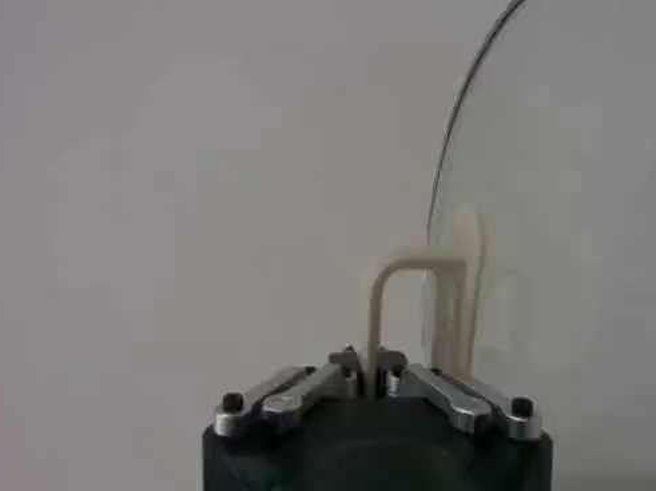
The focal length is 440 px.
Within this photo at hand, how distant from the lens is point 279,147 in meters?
0.551

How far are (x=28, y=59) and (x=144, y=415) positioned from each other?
1.638 feet

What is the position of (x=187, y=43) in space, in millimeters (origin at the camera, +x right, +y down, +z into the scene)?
(-172, -249, 547)

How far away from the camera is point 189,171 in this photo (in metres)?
0.572

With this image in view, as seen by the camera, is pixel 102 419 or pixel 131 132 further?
pixel 102 419

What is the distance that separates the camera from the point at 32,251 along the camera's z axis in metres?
0.610

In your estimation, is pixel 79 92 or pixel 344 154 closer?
pixel 344 154

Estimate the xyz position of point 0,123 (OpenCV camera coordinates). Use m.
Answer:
(-0.429, -0.160, 0.590)

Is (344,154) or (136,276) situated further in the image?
(136,276)

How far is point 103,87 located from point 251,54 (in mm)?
204

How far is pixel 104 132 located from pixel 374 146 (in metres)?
0.353

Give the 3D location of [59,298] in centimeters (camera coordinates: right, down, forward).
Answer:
(-36.7, 7.2, 61.3)

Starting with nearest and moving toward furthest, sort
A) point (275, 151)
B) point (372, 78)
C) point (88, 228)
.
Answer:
1. point (372, 78)
2. point (275, 151)
3. point (88, 228)

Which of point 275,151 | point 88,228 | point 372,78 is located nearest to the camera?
point 372,78

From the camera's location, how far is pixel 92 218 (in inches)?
23.49

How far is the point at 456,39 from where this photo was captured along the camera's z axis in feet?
1.573

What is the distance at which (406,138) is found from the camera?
51.3 cm

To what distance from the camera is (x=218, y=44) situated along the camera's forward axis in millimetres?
539

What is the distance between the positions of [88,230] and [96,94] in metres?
0.178

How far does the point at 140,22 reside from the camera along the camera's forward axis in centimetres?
55.3

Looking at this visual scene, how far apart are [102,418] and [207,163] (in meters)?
0.393

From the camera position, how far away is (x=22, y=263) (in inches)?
24.19

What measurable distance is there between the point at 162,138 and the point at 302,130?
0.610 ft
